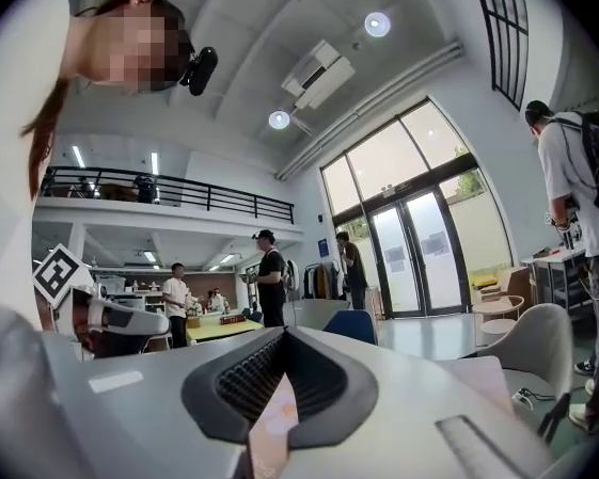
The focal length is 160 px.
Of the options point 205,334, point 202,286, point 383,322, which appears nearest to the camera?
point 205,334

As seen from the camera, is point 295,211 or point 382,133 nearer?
point 382,133

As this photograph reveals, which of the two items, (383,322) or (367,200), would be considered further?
(367,200)

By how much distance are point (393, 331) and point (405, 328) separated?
9.64 inches

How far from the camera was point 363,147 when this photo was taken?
156.10 inches

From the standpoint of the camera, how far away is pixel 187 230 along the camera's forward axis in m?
2.834

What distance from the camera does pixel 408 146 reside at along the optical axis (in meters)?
3.062

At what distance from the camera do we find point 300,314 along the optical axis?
3265mm

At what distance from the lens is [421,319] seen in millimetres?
2603

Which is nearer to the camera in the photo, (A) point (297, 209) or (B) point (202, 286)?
(A) point (297, 209)

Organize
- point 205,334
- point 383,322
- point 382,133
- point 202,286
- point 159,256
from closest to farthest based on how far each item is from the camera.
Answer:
1. point 205,334
2. point 383,322
3. point 382,133
4. point 159,256
5. point 202,286

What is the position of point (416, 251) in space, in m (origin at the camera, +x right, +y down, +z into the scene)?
(2.400, 0.214, 2.917)

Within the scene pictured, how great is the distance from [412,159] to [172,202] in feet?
18.461

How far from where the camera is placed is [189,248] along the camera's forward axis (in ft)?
14.380

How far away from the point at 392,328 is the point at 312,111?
5.758 m

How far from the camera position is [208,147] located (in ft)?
13.191

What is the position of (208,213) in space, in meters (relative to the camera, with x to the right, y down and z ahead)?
(-1.941, -0.571, 3.154)

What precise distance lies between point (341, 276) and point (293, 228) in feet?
6.525

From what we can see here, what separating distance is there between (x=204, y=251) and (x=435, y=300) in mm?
6315

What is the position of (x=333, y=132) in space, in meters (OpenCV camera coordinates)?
(0.944, -2.883, 3.926)

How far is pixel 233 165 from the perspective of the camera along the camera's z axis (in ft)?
14.646

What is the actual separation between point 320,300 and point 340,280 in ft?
2.165

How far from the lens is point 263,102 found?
3794 mm
